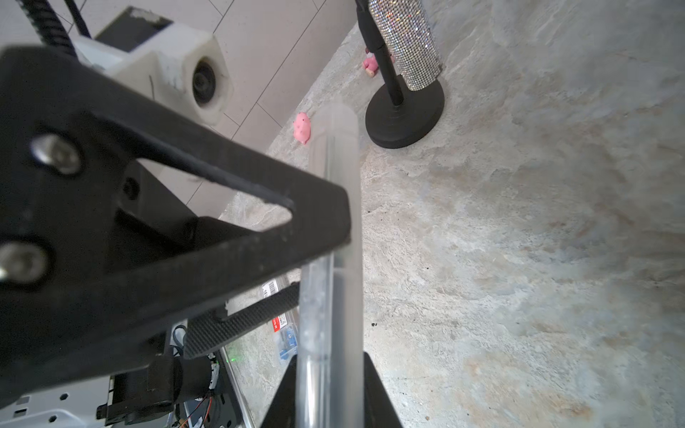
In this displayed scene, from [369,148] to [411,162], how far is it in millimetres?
77

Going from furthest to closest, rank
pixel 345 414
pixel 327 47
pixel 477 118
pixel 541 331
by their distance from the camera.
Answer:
pixel 327 47 > pixel 477 118 > pixel 541 331 > pixel 345 414

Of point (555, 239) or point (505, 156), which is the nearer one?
point (555, 239)

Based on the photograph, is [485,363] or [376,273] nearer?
[485,363]

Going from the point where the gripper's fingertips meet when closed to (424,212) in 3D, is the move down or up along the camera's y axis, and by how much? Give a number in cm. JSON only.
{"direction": "up", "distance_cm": 6.7}

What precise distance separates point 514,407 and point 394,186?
0.837ft

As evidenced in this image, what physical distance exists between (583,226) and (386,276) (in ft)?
0.654

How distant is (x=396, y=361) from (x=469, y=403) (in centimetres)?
7.6

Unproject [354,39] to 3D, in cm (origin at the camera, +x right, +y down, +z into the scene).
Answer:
(4.4, -35.1, 48.5)

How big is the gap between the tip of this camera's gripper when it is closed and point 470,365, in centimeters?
21.8

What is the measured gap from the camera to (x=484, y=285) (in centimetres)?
25.5

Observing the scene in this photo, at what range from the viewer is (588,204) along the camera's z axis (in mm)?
231

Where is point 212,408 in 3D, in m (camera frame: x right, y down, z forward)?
(-0.191, 0.272, 0.382)

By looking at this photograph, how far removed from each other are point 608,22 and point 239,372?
64.3 centimetres

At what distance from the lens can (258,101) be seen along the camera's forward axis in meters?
0.523

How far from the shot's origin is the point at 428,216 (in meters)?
0.307

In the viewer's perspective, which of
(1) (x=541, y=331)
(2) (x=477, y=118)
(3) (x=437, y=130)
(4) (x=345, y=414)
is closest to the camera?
(4) (x=345, y=414)

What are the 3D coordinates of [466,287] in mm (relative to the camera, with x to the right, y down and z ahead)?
(147, 63, 263)

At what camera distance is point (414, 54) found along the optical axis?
0.226 m

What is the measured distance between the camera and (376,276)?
320 mm

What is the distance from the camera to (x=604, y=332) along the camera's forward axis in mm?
202

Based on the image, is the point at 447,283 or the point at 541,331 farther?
the point at 447,283

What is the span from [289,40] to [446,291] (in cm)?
52.5

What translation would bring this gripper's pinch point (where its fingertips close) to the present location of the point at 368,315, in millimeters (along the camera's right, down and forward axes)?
(45, 58, 216)

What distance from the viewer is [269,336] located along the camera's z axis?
382mm

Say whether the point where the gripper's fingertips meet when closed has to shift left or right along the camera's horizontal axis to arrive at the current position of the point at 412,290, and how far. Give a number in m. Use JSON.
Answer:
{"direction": "right", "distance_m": 0.097}

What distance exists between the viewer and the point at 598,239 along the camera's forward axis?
0.220m
